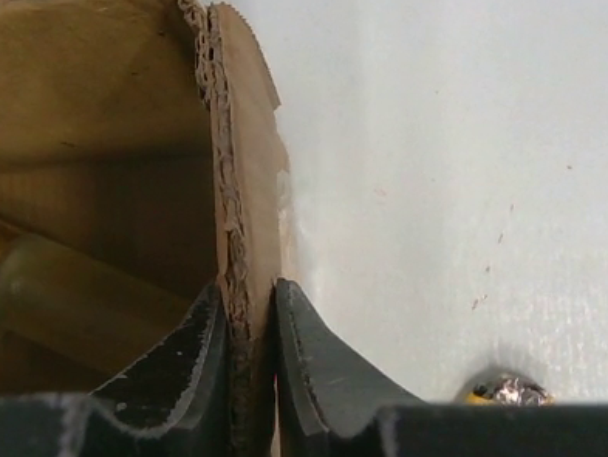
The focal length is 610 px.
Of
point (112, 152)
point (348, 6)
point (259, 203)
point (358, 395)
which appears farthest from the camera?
point (348, 6)

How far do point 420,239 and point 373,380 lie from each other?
19.6 cm

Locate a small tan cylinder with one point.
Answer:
[51, 293]

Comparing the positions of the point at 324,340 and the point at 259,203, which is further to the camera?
the point at 259,203

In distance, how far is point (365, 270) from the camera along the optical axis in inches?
11.08

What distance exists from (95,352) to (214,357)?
15.1 cm

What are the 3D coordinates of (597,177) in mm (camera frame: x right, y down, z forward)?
(128, -23, 274)

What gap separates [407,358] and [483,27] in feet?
0.505

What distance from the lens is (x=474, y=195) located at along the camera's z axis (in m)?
0.278

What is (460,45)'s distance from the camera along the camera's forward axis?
0.931ft

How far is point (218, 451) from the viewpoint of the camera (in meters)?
0.096

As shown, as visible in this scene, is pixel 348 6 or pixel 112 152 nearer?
pixel 112 152

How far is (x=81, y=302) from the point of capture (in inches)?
9.26

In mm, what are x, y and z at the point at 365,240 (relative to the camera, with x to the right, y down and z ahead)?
(28, 5, 282)

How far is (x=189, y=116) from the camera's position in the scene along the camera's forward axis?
8.39 inches

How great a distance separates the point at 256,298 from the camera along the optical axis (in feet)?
0.397

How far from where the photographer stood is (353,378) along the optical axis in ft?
0.292

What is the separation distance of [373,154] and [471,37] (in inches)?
2.71
